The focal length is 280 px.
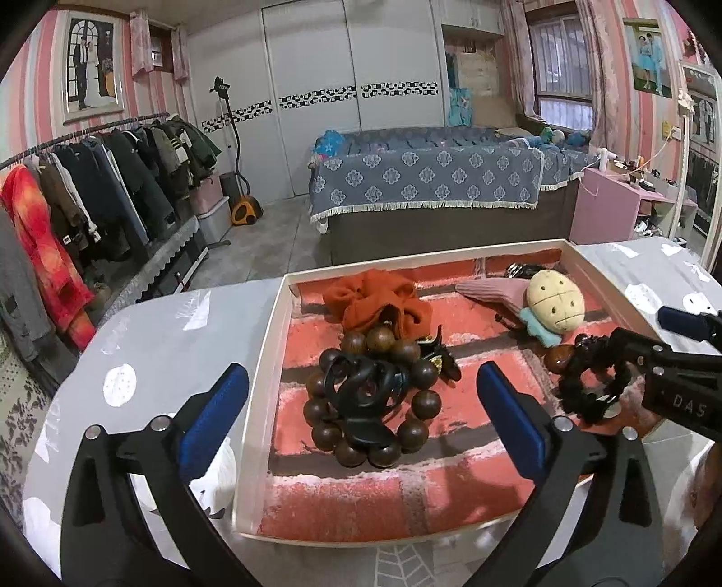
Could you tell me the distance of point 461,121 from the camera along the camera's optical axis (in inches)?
110.65

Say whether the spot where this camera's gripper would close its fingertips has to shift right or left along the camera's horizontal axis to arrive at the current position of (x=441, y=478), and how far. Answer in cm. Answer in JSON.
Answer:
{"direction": "right", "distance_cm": 4.9}

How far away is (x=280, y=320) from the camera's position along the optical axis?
0.245 metres

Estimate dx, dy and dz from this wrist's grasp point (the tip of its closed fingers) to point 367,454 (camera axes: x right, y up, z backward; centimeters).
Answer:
(0.5, -6.4, -1.4)

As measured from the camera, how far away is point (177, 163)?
4.876 ft

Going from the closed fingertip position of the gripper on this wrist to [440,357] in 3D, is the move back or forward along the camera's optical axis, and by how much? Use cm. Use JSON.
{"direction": "forward", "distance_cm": 5.4}

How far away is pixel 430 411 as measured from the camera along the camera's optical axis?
0.495ft

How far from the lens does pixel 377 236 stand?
146.9cm

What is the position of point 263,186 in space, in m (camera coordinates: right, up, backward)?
(-1.180, 1.240, -3.113)

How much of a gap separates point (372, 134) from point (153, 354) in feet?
9.862

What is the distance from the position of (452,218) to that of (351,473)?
1.474m

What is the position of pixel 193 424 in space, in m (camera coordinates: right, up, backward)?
(-0.050, -0.041, -0.066)

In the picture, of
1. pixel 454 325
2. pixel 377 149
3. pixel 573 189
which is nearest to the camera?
pixel 454 325

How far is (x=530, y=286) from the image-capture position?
0.211 metres

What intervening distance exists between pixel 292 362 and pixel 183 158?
204.9 centimetres

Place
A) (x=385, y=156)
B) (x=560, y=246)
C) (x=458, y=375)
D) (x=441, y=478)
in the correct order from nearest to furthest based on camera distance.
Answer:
(x=441, y=478) < (x=458, y=375) < (x=560, y=246) < (x=385, y=156)

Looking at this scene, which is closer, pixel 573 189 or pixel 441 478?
pixel 441 478

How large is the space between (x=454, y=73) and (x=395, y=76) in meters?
0.786

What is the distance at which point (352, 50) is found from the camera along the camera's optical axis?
2.293 m

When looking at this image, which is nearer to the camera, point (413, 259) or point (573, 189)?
point (413, 259)

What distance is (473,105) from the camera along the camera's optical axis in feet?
8.867

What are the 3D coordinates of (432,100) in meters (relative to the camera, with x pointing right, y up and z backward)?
(0.858, 2.226, -2.699)

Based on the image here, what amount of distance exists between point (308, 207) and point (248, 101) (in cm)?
153.6

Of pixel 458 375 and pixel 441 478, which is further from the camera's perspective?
pixel 458 375

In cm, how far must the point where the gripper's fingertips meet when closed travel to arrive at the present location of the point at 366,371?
1.7

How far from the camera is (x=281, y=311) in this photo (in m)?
0.254

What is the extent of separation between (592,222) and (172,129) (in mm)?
3017
